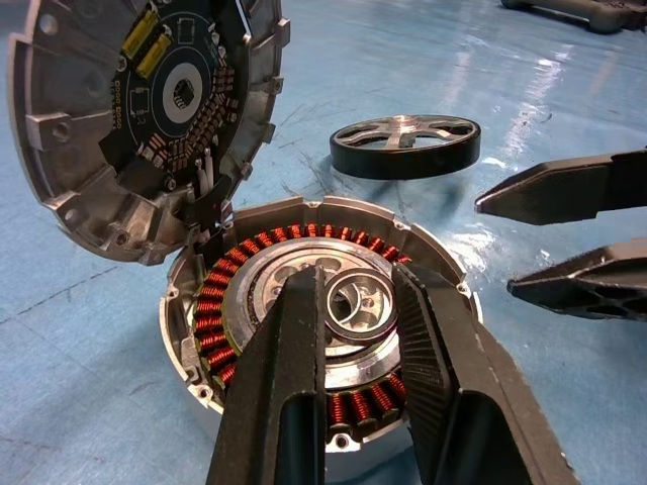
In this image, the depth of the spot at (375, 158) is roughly 7.9 in.
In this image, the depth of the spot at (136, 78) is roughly 3.5 in.
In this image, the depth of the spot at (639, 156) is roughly 6.0 in.
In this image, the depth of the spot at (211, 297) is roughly 4.9 in.
